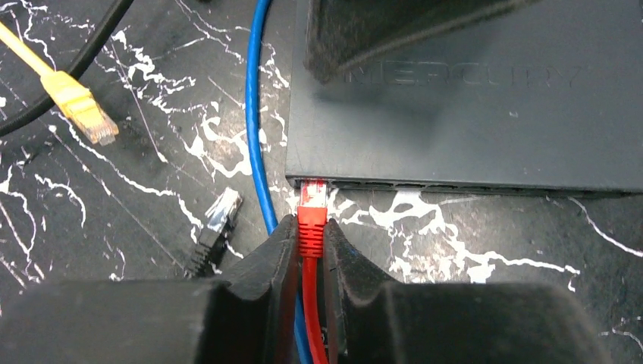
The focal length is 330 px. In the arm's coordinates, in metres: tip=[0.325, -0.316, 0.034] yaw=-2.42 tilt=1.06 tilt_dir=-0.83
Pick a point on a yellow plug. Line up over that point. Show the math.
Yellow plug: at (72, 96)
Going straight down, the gripper lands at: (310, 224)
Offset right in the picture ~ -0.105 m
Offset up in the picture ~ 0.055 m
Picture right, in the arm's axes = (cos(yaw), sin(yaw)) = (cos(-2.42), sin(-2.42)) = (-0.751, -0.661)
Picture up, in the arm's axes = (-sin(yaw), cos(yaw)) = (0.661, -0.751)
Move = offset right * picture right + offset up * picture up = -0.105 * (-0.751, -0.661) + 0.055 * (0.661, -0.751) = (0.115, 0.028) m
New position = tip + move = (0.325, -0.316) + (0.115, 0.028) = (0.440, -0.288) m
Length of the move = sqrt(0.115**2 + 0.028**2) = 0.118 m
Lined up already (within 0.02 m)? 0.118 >= 0.02, so no
